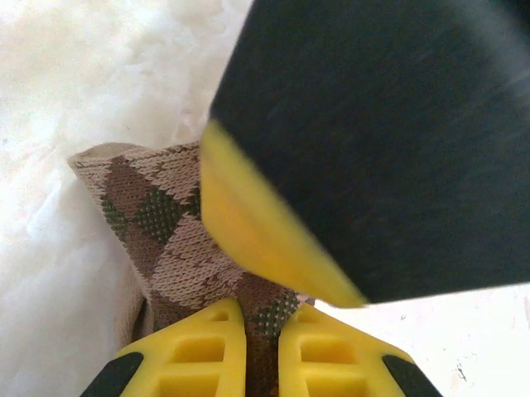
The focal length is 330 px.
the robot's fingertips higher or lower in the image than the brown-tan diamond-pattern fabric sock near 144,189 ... lower
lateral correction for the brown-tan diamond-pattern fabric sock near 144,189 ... left
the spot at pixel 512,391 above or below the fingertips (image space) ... below
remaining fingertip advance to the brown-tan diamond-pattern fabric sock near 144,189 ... 9 millimetres
